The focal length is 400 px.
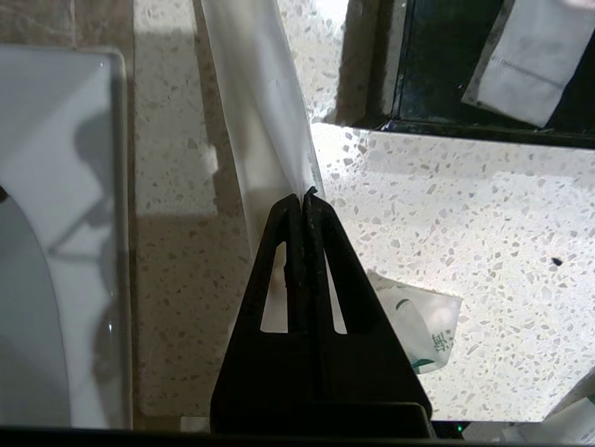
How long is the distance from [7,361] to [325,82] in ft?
3.352

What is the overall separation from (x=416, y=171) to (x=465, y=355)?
0.356 feet

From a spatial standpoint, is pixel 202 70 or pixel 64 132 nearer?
pixel 202 70

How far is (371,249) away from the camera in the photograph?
0.210 meters

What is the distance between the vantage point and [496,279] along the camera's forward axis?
222 millimetres

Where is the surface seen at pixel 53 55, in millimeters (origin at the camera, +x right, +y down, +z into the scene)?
(-241, -166, 382)

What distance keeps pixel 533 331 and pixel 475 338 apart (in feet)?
0.108

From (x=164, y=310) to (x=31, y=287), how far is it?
32.60 inches

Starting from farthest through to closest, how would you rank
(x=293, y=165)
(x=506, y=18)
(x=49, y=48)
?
1. (x=49, y=48)
2. (x=506, y=18)
3. (x=293, y=165)

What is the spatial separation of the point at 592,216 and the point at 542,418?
0.122 meters

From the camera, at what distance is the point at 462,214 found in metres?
0.211

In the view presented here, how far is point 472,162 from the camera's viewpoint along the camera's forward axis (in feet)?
0.675

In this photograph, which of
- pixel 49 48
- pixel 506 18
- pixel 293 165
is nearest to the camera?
pixel 293 165

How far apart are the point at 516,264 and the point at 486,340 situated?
45mm

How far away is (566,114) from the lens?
0.193m

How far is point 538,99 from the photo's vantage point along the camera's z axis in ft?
0.605

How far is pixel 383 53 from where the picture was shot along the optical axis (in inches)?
6.81

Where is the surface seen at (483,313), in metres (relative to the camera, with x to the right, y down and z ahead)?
(0.101, 0.049, 0.226)

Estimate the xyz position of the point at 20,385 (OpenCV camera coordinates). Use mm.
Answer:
(-635, 370, 870)

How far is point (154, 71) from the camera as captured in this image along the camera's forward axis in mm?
180

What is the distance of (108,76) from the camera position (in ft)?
1.283

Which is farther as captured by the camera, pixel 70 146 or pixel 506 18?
pixel 70 146
